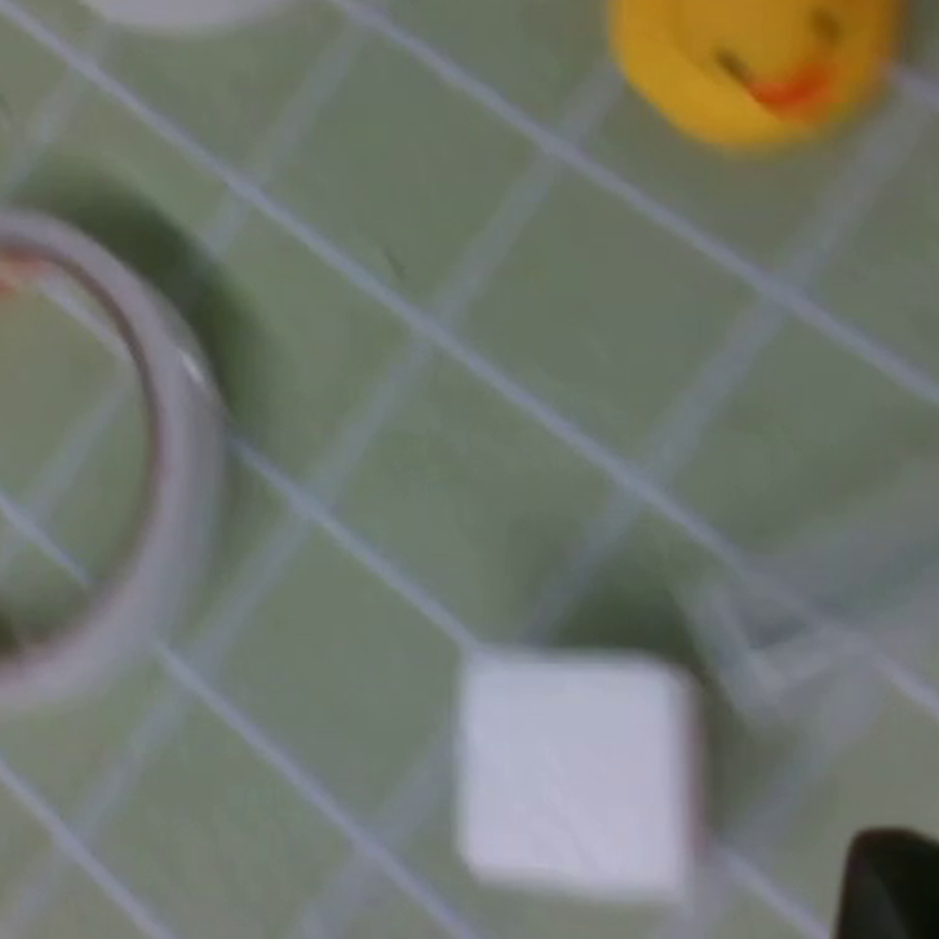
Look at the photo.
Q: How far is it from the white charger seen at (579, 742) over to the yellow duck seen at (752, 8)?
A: about 12.8 centimeters
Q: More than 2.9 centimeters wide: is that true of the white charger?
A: yes
